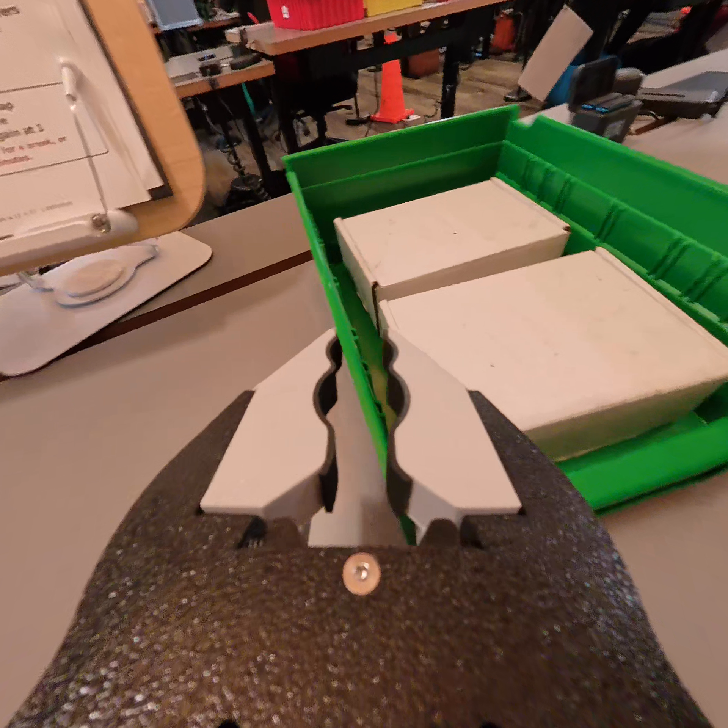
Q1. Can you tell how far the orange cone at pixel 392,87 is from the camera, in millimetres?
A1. about 2632 millimetres

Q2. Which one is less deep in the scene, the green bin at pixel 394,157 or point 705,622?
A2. point 705,622

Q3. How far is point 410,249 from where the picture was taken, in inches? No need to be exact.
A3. about 9 inches

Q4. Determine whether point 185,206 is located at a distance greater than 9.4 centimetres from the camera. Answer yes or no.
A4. yes

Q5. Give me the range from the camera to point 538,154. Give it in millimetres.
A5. about 254 millimetres

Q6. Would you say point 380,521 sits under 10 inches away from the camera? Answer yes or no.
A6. yes

